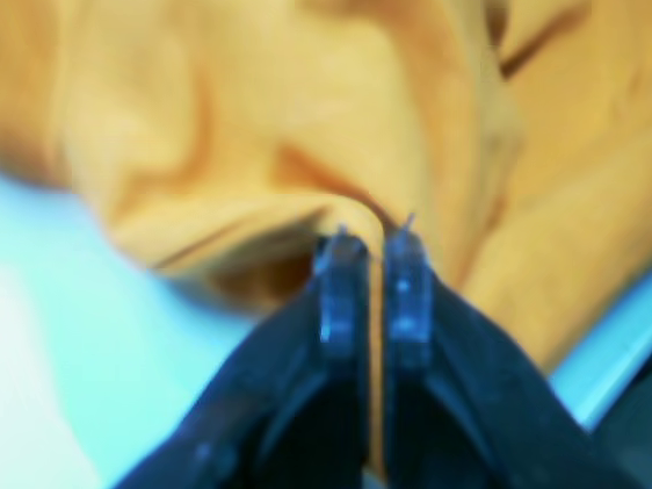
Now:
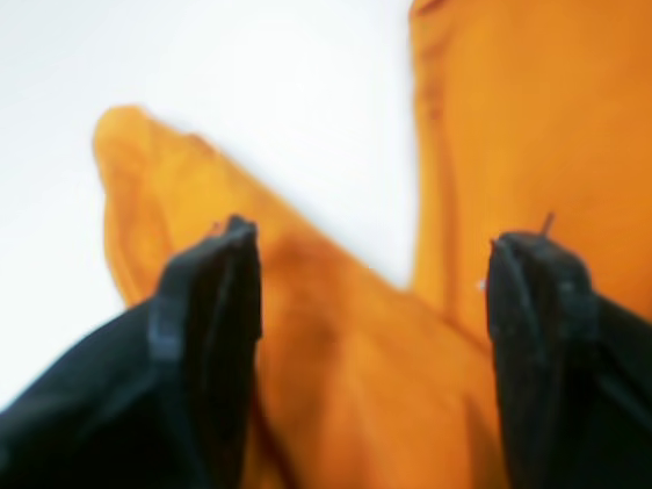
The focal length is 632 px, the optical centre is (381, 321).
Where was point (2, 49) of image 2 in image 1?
out of view
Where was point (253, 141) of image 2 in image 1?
out of view
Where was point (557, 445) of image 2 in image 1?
on the gripper
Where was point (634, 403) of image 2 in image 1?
on the gripper
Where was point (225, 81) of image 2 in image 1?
out of view
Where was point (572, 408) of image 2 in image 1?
on the gripper
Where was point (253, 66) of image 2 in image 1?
out of view
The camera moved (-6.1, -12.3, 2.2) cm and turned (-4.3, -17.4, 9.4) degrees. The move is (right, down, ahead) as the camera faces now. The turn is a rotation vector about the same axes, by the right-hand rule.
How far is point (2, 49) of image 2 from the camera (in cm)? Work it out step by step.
In image 1: out of view, so can't triangulate
Depth by eye ≈ 19.0 cm
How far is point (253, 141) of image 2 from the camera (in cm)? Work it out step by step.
In image 1: out of view, so can't triangulate
Depth by eye ≈ 19.0 cm
